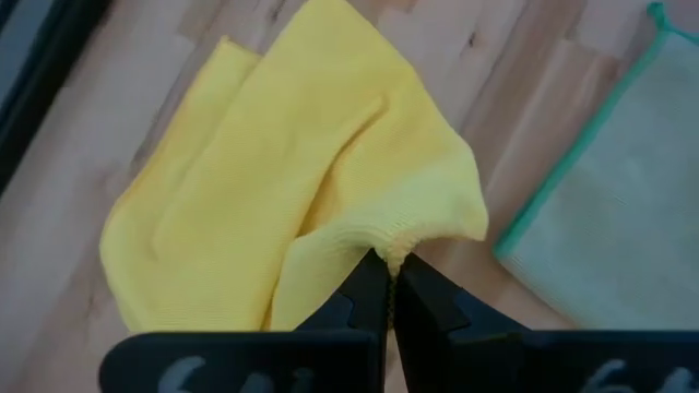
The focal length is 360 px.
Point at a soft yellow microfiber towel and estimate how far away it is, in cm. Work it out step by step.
Location: (295, 187)
Opposite edges: (101, 257), (433, 101)
Span in pixels = √((433 - 101)² + (257 - 101)²) = 367 px
Physical span ≈ 26.9 cm
Depth = focal length × physical span / span in pixels = 360 × 26.9 / 367 = 26.4 cm
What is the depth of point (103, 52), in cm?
30.5
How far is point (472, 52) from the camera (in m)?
0.27
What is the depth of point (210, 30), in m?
0.29
